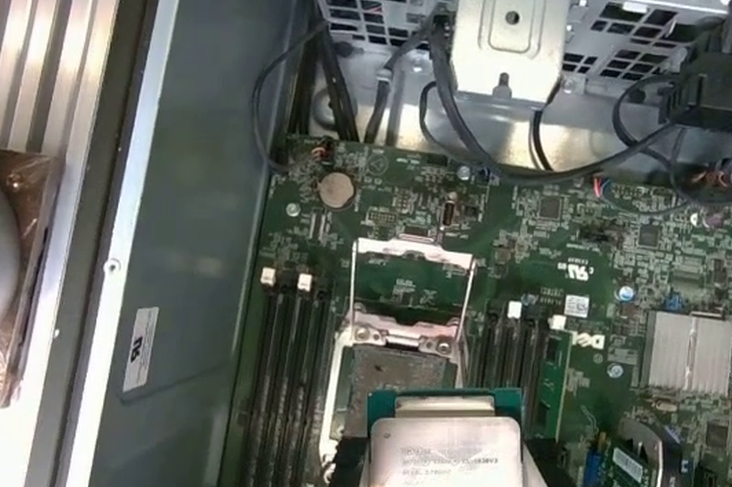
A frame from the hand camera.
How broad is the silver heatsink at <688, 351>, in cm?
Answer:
Around 4.7 cm.
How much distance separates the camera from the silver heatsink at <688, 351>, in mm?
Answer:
Around 297 mm.
